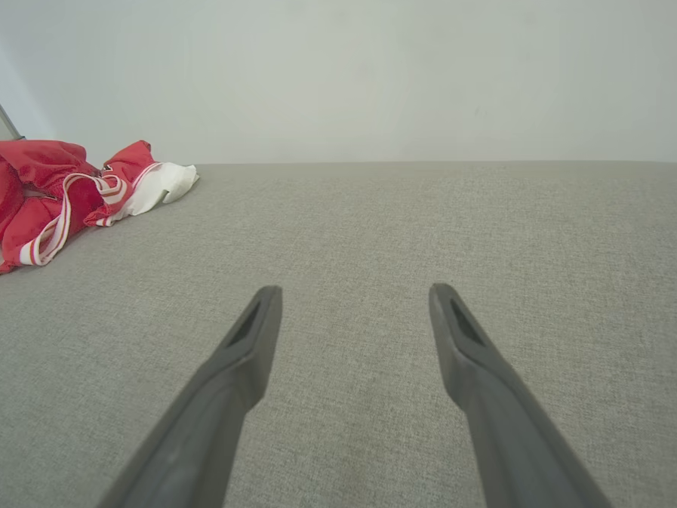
[INFO] pixel 303,18 depth (from camera): 0.594 m
[INFO] pixel 467,375 depth (from camera): 0.077 m
[INFO] pixel 119,11 depth (from camera): 0.730 m
[INFO] pixel 250,386 depth (from camera): 0.083 m
[INFO] pixel 40,303 depth (from camera): 0.328 m
[INFO] pixel 13,395 depth (from camera): 0.258 m
[INFO] depth at pixel 195,19: 0.673 m
[INFO] true distance pixel 195,19 to pixel 303,18: 0.218 m
